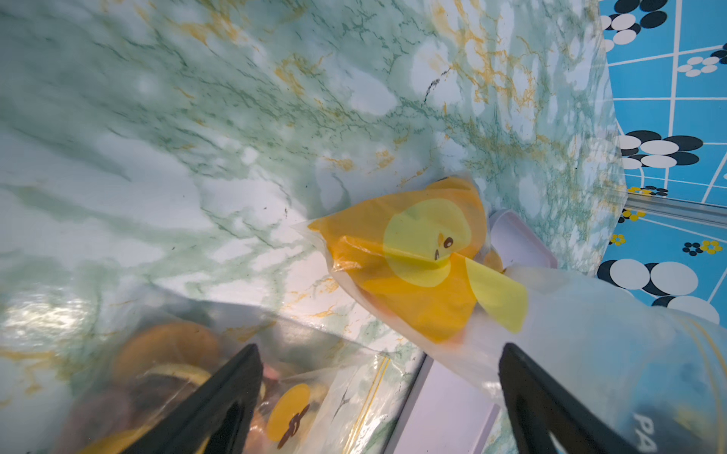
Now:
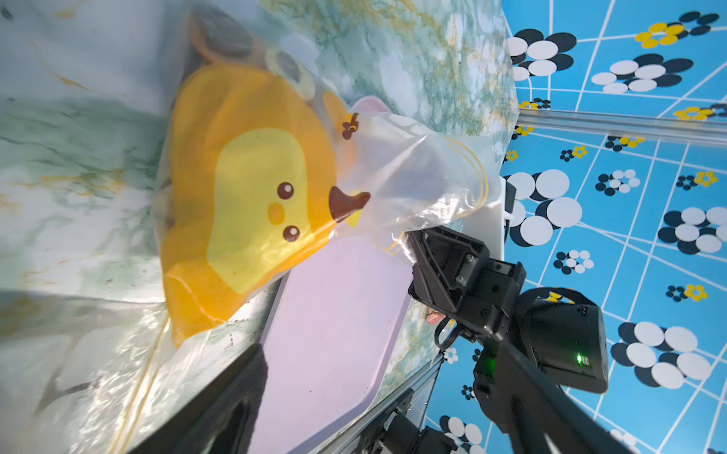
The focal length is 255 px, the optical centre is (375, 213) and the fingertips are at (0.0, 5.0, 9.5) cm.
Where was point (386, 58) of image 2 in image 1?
[524, 179]
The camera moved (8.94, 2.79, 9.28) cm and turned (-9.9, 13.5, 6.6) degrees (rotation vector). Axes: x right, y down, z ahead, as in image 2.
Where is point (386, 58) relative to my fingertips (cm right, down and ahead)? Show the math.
Match in image 1: (524, 179)
Lens distortion: small, but non-square pixels can throw off triangulation
Estimated depth ≈ 25.1 cm
Right of the camera ≈ 1.1 cm
Down from the camera ≈ -14.3 cm
From the fingertips = (right, down, depth) − fingertips = (1.1, -14.3, 25.1) − (0.0, 5.0, 9.5) = (1.1, -19.3, 15.6) cm
Would the fingertips close on that exact spot? no
